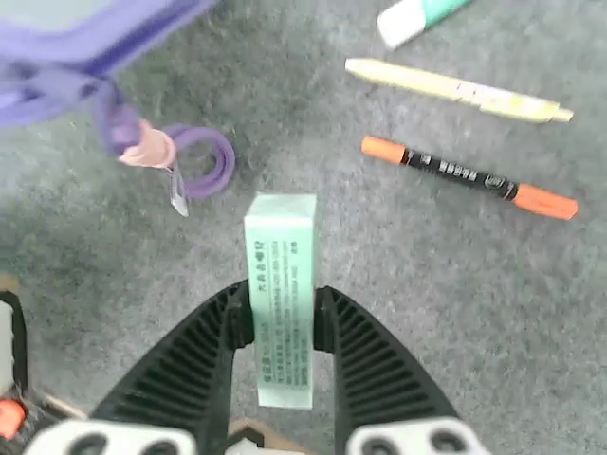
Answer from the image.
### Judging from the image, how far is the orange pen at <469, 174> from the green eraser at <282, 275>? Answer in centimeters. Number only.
19.5

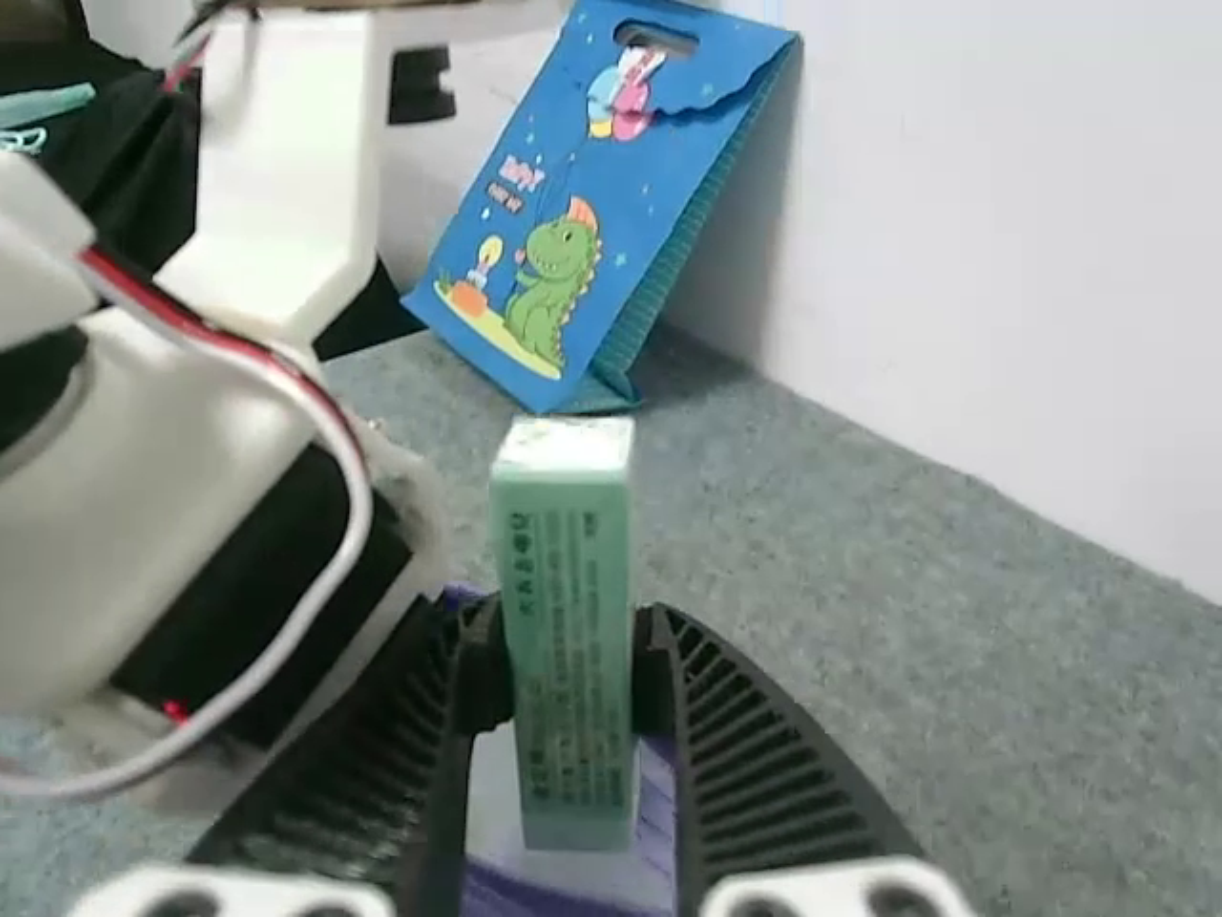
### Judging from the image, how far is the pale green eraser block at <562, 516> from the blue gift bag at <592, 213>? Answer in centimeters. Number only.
47.8

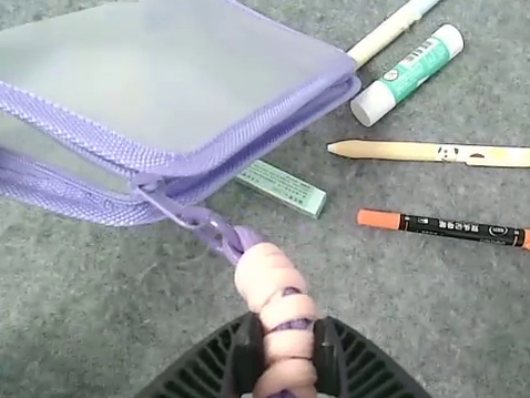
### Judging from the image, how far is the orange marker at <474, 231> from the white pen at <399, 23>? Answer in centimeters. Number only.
15.5

